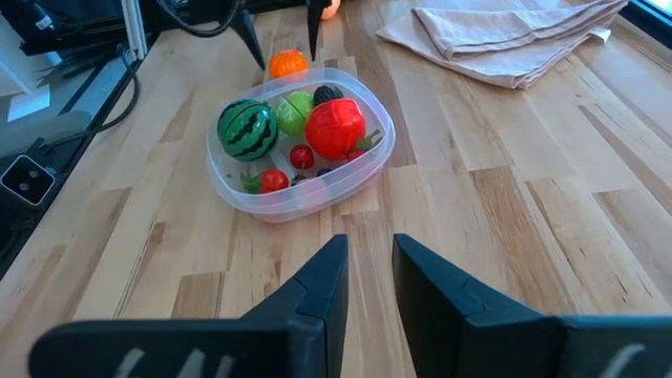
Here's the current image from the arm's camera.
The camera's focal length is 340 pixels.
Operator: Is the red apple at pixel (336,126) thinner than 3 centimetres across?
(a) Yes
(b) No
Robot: b
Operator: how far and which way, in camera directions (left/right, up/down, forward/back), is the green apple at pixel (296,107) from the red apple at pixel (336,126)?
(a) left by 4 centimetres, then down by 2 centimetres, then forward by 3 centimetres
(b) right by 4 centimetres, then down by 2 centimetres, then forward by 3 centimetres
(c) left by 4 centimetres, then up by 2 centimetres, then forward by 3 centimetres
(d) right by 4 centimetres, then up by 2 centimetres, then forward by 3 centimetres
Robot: c
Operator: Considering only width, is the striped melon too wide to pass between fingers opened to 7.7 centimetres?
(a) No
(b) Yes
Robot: a
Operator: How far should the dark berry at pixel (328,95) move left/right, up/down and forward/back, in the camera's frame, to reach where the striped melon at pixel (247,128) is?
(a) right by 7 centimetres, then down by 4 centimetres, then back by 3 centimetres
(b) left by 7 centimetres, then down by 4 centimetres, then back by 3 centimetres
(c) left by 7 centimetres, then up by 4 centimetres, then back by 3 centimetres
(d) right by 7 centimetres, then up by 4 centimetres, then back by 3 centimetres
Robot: b
